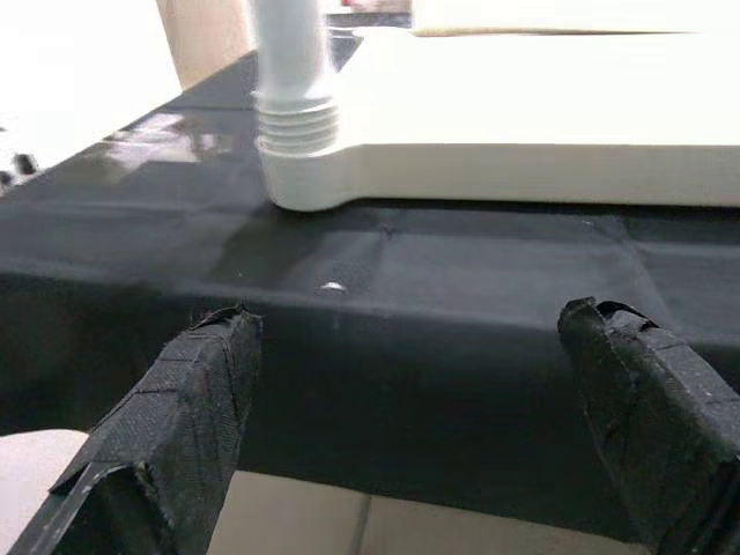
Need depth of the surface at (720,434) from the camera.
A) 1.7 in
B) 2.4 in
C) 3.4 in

B

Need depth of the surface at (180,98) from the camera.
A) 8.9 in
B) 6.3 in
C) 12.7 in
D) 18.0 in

D

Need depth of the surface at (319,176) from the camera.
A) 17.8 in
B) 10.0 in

B

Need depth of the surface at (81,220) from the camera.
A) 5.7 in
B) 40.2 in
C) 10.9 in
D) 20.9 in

C

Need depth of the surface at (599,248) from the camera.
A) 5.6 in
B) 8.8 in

B

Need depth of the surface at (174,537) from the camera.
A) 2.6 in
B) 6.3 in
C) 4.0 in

A

